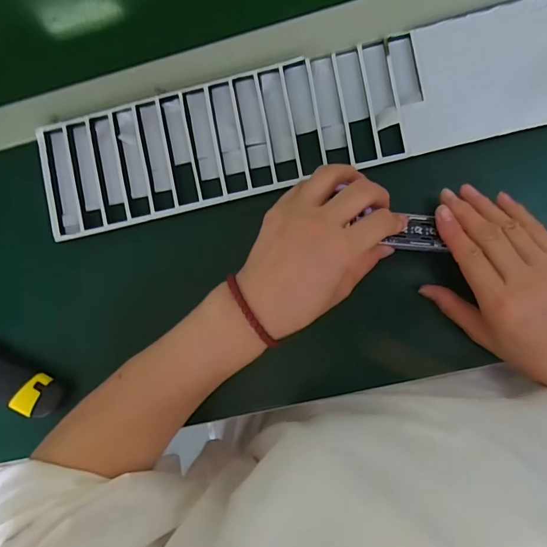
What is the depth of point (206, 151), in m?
0.384
